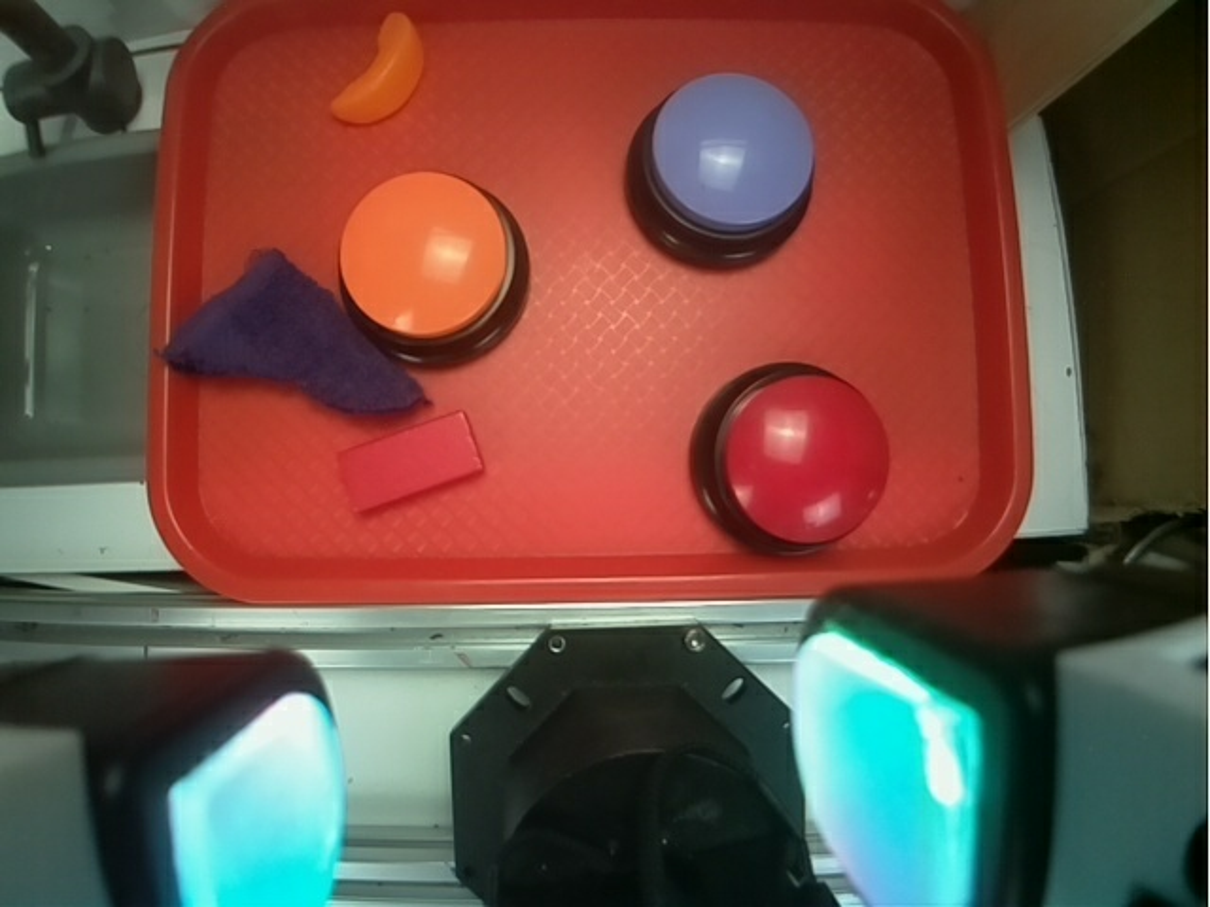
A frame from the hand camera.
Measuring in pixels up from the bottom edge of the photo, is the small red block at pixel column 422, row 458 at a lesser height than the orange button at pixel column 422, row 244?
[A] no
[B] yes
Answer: B
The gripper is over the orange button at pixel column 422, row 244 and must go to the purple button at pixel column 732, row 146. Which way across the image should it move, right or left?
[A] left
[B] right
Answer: B
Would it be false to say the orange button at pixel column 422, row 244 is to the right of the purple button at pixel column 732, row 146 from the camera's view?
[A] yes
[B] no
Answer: A
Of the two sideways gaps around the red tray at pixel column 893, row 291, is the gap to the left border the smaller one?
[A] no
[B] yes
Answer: A
